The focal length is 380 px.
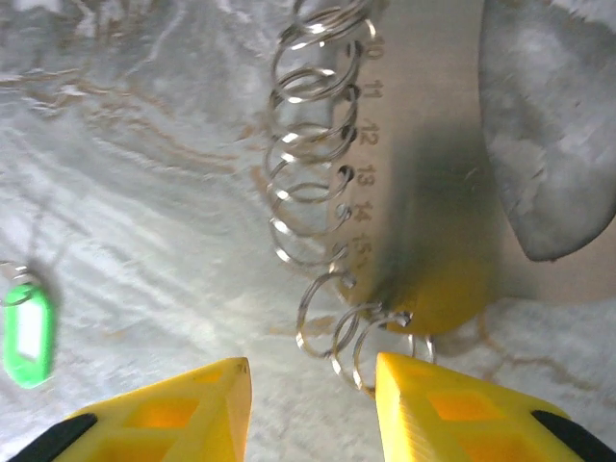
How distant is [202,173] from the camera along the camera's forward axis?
4.64 inches

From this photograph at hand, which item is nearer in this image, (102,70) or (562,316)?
(562,316)

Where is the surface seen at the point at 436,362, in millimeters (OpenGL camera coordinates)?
(34, -35, -101)

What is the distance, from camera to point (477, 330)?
0.314 feet

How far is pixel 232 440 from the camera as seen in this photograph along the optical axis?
7.7 cm

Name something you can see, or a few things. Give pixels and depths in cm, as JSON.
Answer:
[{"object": "plate", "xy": [423, 144], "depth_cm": 9.4}]

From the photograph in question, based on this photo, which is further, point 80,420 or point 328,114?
point 328,114

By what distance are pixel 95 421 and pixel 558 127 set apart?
109 mm

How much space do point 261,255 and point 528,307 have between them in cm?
7.3

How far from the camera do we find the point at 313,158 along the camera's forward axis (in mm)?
104

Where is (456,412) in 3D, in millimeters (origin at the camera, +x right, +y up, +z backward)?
(29, -35, -73)

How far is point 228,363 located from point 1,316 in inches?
5.69

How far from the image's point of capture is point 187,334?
0.13 m

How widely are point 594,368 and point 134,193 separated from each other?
0.14 meters

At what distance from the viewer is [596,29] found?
78 millimetres

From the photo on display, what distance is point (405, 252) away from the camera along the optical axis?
0.10m

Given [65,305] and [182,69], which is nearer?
[182,69]

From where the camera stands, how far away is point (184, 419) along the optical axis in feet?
0.24
